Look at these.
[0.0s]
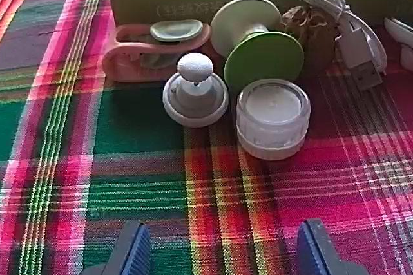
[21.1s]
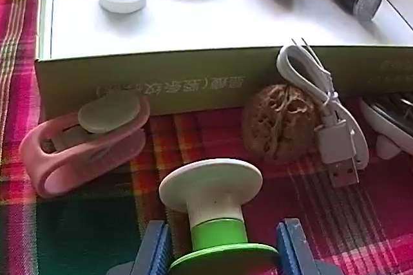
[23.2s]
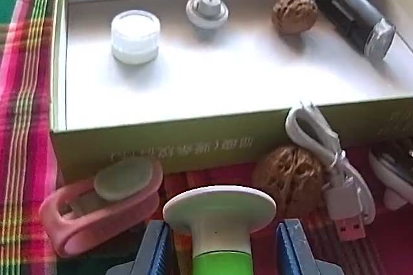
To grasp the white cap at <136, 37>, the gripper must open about 2.6 cm.
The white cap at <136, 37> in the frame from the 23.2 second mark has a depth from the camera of 20.0 cm.
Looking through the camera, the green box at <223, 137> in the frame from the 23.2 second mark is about 15.6 cm away.
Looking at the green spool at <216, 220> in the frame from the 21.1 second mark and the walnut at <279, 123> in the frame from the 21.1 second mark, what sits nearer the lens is the green spool.
